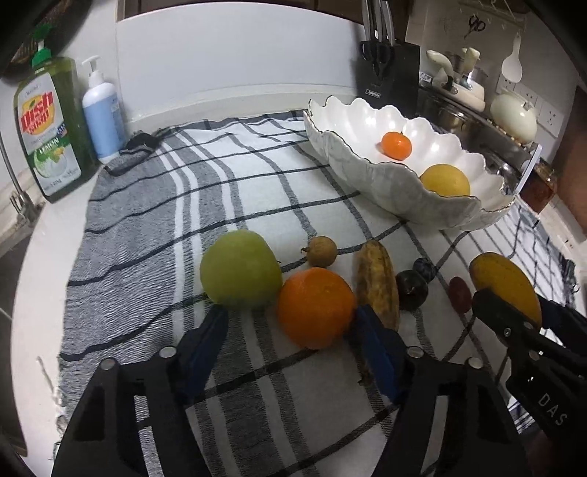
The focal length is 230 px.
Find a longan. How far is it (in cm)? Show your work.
Location: (323, 251)
Endpoints: (308, 264), (332, 240)
Size in the image = sqrt((332 - 308)^2 + (264 - 240)^2) = 34 px
Physical size: about 2.5 cm
Distance = focal length * physical size / size in the image = 230 * 2.5 / 34 = 16.9 cm
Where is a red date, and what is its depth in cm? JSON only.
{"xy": [460, 299], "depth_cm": 14.2}
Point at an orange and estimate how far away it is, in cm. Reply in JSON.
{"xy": [316, 306], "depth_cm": 10.4}
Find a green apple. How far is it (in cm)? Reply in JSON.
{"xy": [240, 272], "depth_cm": 10.7}
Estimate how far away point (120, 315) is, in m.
0.121
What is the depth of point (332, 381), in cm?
11.4
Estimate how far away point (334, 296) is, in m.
0.107
